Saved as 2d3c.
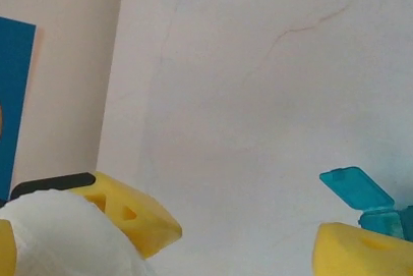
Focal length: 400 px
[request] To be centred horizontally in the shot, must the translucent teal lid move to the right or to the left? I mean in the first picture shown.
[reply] Left.
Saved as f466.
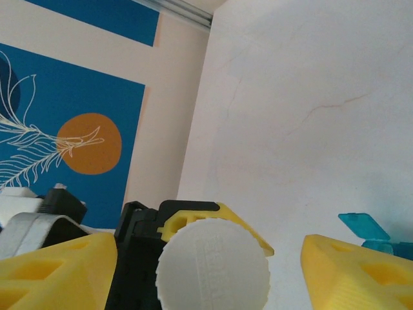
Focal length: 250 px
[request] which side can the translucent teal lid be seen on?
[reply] Right.
